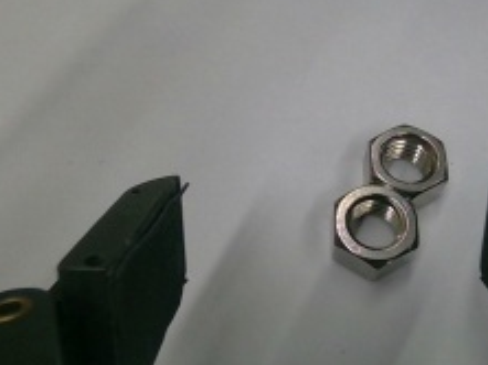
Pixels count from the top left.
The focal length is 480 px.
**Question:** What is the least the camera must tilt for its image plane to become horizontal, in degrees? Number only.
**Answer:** 28

